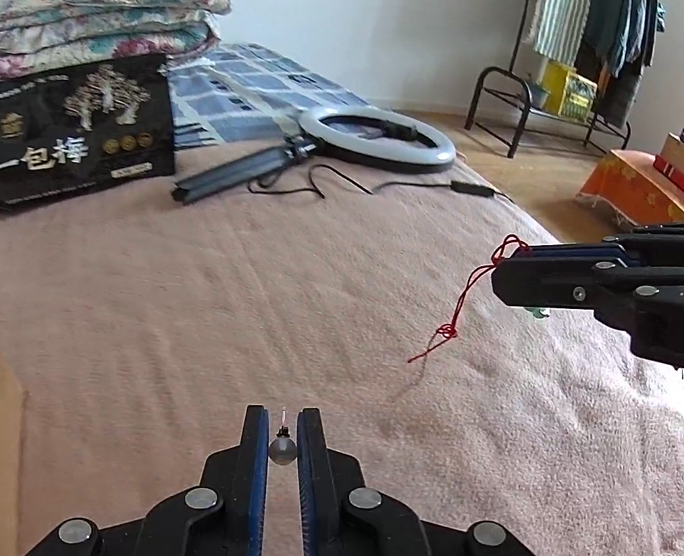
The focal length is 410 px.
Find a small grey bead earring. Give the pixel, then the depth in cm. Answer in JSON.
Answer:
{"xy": [283, 450], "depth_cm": 11.2}

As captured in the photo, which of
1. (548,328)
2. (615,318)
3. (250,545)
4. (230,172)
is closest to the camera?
(250,545)

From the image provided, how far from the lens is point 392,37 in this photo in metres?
1.690

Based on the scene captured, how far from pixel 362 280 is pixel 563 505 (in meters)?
0.252

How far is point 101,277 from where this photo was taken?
0.996 feet

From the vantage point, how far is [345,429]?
246mm

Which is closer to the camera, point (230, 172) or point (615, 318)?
point (615, 318)

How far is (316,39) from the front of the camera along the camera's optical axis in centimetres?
154.0

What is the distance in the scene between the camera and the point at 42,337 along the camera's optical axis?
0.244 metres

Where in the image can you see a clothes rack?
[582, 32]

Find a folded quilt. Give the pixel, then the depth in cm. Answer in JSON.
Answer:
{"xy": [86, 37], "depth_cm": 73.8}

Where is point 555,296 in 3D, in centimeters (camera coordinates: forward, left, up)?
(13.2, -7.8, -0.5)

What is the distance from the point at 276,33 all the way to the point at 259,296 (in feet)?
5.013

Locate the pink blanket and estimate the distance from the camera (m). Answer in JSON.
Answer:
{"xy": [212, 310], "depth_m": 0.301}

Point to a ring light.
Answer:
[377,140]

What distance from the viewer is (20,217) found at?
34.3 cm

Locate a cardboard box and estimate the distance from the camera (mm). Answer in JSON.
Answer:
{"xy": [5, 388], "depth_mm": 172}

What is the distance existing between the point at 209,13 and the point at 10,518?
113.7 centimetres

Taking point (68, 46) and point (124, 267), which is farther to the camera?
point (68, 46)

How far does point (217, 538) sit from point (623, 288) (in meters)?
0.128

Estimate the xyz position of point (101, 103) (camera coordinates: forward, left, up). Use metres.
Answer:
(0.364, 0.256, 0.203)

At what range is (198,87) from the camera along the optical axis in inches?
31.32

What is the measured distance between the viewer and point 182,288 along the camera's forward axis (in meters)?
0.312
